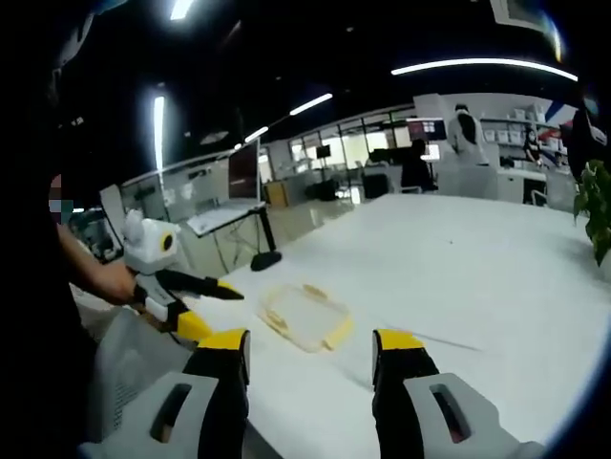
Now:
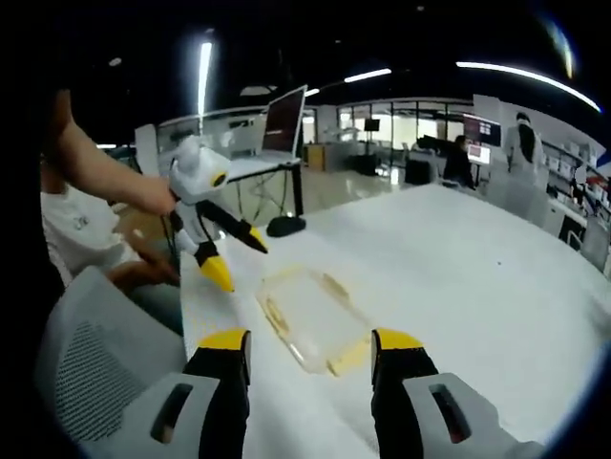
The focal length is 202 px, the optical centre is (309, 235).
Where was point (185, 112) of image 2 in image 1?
[145, 169]
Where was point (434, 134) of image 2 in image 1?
[385, 145]
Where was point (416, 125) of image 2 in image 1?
[366, 141]
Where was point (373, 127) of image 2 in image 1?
[325, 153]
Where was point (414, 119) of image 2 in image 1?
[362, 135]
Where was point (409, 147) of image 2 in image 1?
[362, 164]
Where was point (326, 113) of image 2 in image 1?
[278, 149]
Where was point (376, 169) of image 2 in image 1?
[336, 193]
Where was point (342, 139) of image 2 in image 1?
[298, 171]
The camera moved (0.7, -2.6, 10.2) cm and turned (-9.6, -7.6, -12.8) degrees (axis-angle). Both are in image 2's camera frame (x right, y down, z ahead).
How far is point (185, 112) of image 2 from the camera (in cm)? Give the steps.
Same point in image 1: (145, 169)
Lens distortion: too large to triangulate
Estimated depth ≈ 398.7 cm
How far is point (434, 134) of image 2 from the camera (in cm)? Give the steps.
Same point in image 1: (385, 145)
Lens distortion: too large to triangulate
Estimated depth ≈ 391.9 cm
